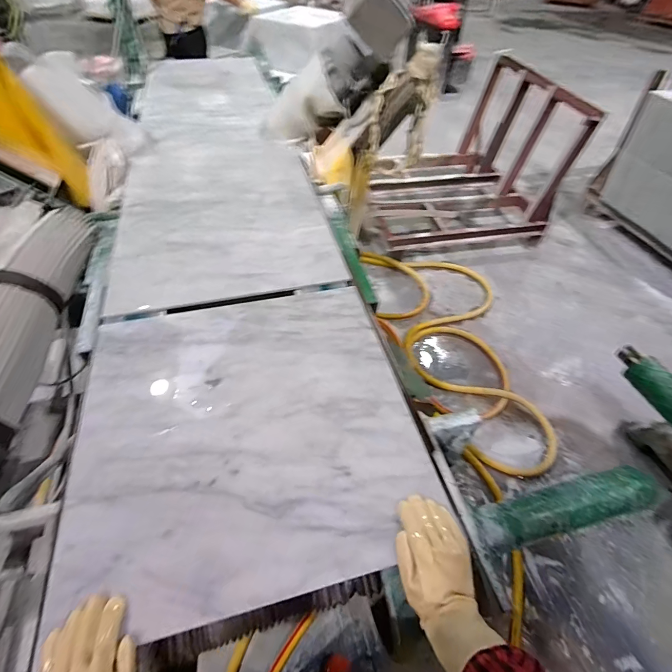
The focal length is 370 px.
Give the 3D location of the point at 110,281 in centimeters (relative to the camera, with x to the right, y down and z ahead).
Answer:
(-55.2, -13.4, 90.4)

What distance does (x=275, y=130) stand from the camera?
148.3cm

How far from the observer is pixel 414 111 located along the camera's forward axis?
4.432ft

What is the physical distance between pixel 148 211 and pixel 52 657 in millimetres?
1029

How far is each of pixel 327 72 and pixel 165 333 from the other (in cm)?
107.1

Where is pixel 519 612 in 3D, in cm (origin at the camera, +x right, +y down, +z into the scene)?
(55.4, 83.4, 111.4)

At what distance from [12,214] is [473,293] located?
191.5 cm

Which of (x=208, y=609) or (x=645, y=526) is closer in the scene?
(x=208, y=609)

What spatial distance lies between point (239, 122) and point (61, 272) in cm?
97.3

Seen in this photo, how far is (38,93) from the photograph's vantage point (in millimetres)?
1084

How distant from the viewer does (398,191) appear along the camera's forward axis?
262.8cm

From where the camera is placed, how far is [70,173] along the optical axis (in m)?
1.216

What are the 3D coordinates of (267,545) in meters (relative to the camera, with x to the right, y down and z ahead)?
(-0.103, 0.315, 0.555)

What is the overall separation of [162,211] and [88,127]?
0.407 metres

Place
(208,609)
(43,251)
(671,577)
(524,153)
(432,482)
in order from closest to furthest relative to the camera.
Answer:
(208,609)
(432,482)
(43,251)
(671,577)
(524,153)

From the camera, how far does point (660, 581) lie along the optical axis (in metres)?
1.247

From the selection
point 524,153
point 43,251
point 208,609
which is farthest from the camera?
point 524,153

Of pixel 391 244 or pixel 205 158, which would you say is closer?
pixel 205 158

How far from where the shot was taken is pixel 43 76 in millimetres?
1070

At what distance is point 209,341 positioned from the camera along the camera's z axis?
805mm

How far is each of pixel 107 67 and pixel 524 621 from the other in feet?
9.422

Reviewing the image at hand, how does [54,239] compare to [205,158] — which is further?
[205,158]

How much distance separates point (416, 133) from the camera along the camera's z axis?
54.59 inches
